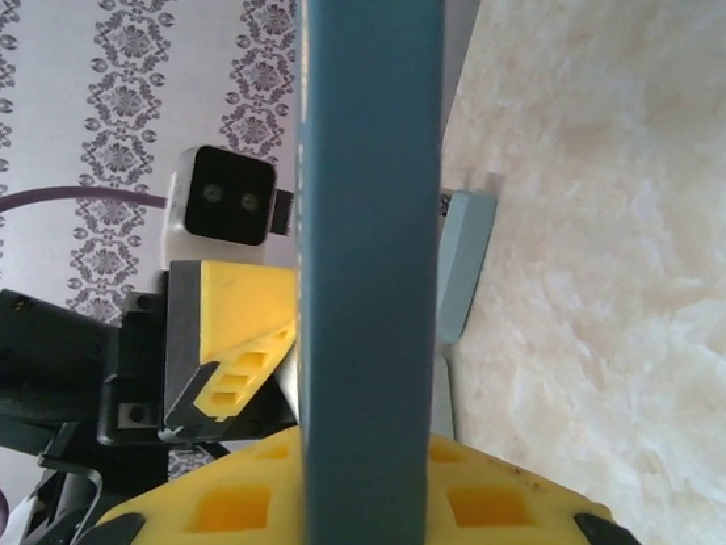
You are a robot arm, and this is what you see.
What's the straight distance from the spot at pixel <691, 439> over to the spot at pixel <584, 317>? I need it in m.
Estimated: 0.102 m.
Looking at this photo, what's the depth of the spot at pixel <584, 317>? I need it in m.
Looks like 0.358 m.
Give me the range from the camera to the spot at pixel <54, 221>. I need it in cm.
I'd say 54.4 cm.
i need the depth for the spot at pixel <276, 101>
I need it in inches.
Around 22.7 in.
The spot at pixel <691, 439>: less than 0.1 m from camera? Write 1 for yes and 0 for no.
0
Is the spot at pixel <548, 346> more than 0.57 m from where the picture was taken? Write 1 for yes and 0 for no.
0
